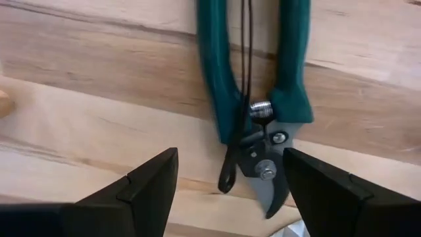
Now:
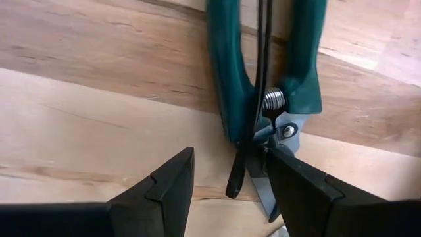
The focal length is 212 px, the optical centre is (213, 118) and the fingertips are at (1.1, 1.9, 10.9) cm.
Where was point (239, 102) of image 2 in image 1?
[227, 110]
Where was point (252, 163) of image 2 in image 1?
[245, 164]
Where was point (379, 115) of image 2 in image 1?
[395, 126]
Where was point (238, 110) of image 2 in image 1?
[227, 118]
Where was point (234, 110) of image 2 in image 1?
[223, 118]
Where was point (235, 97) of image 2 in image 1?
[223, 106]
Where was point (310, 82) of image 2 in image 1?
[298, 94]
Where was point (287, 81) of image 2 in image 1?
[275, 93]
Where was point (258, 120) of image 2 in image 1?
[246, 126]
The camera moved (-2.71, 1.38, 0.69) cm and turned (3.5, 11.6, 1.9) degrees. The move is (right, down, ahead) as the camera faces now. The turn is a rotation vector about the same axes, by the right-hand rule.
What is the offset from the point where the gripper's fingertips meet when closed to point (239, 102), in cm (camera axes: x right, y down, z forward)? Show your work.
Same point in image 1: (227, 110)
Lens distortion: small
Without the rotation = (227, 110) rotated by (-3.5, -11.6, -1.9) degrees = (184, 123)
Parallax in x = 184 - 239 = -55 px
Pixels from centre = 184 - 213 = -29 px
Depth = (focal length * move right - pixels from centre * move ahead) / parallax = (212 * (-2.71) - (-29) * 0.69) / (-55) = (-574.52 - (-20.01)) / (-55) = -554.51 / (-55) = 10.1 cm
Right of the camera = (x - centre x) * depth / focal length = (239 - 213) * 10.1 / 212 = 1.2 cm
Down from the camera = (y - centre y) * depth / focal length = (102 - 118) * 10.1 / 212 = -0.8 cm
From the fingertips = (right, down, depth) - fingertips = (1.2, -0.8, 10.1) - (1.1, 1.9, 10.9) = (0.1, -2.7, -0.8) cm
Between the fingers? no
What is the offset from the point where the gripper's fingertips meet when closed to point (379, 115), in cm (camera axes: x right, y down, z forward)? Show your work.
Same point in image 1: (395, 126)
Lens distortion: small
Without the rotation = (395, 126) rotated by (-3.5, -11.6, -1.9) degrees = (331, 133)
Parallax in x = 331 - 379 = -48 px
Pixels from centre = 331 - 213 = 118 px
Depth = (focal length * move right - pixels from centre * move ahead) / parallax = (212 * (-2.71) - 118 * 0.69) / (-48) = (-574.52 - 81.42) / (-48) = -655.94 / (-48) = 13.7 cm
Right of the camera ≈ 10.9 cm
Down from the camera ≈ -0.2 cm
From the fingertips = (right, down, depth) - fingertips = (10.9, -0.2, 13.7) - (1.1, 1.9, 10.9) = (9.8, -2.1, 2.8) cm
Between the fingers? no
